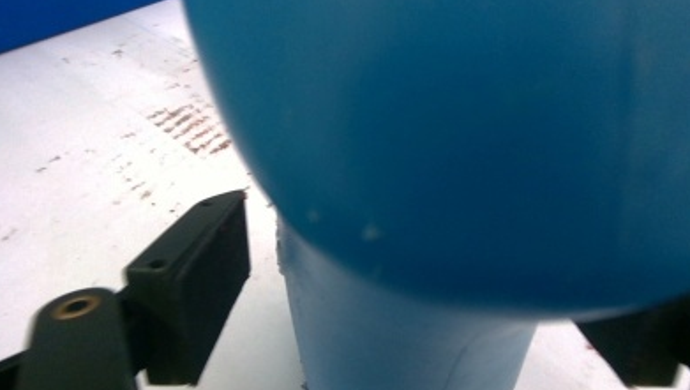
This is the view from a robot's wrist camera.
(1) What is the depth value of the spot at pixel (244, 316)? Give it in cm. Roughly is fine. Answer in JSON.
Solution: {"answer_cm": 17}
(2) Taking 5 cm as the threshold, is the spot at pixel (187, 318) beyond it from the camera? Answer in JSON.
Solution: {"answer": true}
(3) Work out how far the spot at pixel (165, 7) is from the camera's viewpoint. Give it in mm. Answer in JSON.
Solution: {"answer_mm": 413}
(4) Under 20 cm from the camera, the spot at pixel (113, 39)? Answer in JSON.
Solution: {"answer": false}
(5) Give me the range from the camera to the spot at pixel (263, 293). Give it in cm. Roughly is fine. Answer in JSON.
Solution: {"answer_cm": 18}
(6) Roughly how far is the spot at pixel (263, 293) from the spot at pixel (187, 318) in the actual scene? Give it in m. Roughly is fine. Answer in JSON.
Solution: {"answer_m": 0.12}
